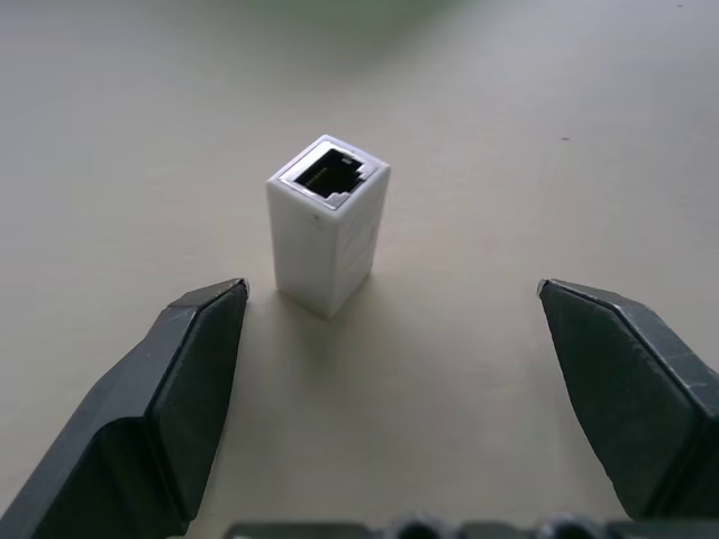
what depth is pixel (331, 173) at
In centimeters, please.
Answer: about 9.6 centimeters
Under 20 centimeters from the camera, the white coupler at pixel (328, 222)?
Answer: yes
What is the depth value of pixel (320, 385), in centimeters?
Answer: about 10.1 centimeters
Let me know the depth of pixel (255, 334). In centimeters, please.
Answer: about 10.8 centimeters
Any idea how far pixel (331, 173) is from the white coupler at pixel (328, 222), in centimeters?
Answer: about 1.4 centimeters
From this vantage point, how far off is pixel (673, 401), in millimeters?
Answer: about 62 millimeters
